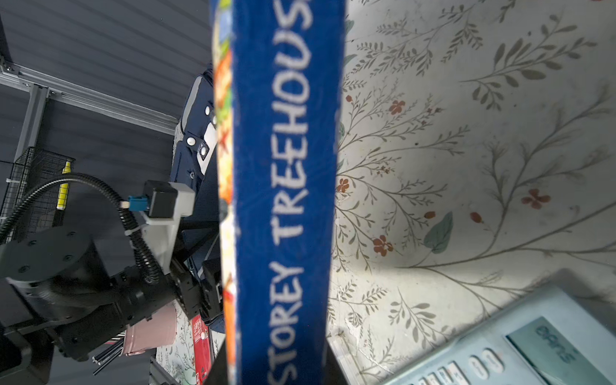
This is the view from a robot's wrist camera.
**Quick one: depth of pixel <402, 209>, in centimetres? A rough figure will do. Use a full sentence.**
Pixel <402, 209> appears at a camera distance of 24cm.

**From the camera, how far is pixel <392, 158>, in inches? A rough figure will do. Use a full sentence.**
The distance from the camera to pixel <392, 158> is 10in.

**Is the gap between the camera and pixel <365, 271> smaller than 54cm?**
Yes.

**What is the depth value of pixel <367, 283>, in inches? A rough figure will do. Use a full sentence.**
Along the camera's viewing axis, pixel <367, 283> is 10in out.

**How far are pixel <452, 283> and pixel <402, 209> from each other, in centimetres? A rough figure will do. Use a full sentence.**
Measured point to point, pixel <452, 283> and pixel <402, 209> are 6cm apart.

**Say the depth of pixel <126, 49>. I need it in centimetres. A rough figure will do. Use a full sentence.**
Pixel <126, 49> sits 59cm from the camera.

